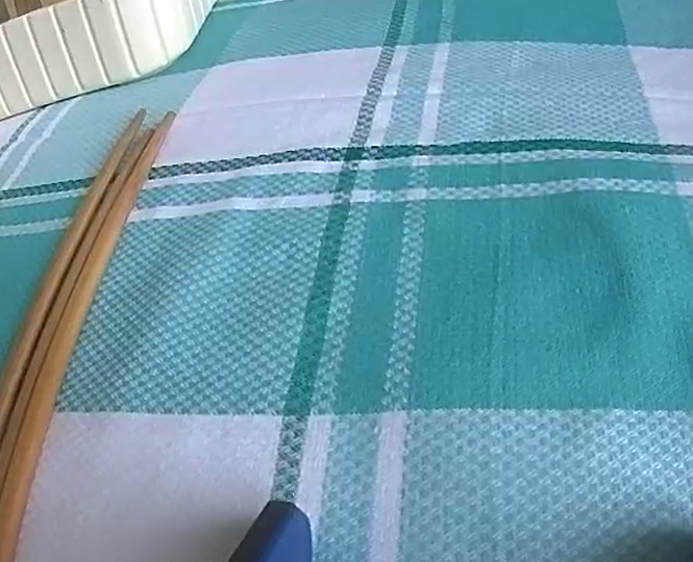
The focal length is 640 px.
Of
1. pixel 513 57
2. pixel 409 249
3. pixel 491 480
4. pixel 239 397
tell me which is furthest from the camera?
pixel 513 57

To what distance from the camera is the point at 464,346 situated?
142 millimetres

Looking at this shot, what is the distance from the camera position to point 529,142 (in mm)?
192

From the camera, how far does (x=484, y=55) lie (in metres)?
0.24

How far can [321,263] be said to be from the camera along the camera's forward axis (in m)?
0.17

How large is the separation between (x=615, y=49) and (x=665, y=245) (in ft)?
0.39

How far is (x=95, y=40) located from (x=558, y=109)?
0.20 meters

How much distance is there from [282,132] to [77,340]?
0.323 feet

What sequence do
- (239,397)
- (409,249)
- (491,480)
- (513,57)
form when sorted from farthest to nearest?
(513,57) → (409,249) → (239,397) → (491,480)

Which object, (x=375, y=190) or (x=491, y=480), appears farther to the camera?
(x=375, y=190)

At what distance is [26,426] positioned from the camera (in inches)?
5.81

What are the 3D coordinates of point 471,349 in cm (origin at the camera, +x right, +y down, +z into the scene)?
(2.8, 1.5, 14.1)

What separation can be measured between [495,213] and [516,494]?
0.273 feet

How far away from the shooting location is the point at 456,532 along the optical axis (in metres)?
0.11

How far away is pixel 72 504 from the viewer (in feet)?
0.44

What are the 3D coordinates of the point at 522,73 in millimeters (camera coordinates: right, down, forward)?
(62, -79, 224)

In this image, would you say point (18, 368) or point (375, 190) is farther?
point (375, 190)

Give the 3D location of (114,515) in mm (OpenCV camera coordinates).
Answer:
(-54, 49, 129)

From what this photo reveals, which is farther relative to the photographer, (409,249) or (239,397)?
(409,249)

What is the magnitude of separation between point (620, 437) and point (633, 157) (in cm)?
9.9

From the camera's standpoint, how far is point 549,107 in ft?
0.67

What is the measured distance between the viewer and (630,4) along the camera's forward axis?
260mm

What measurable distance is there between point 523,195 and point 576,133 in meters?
0.04
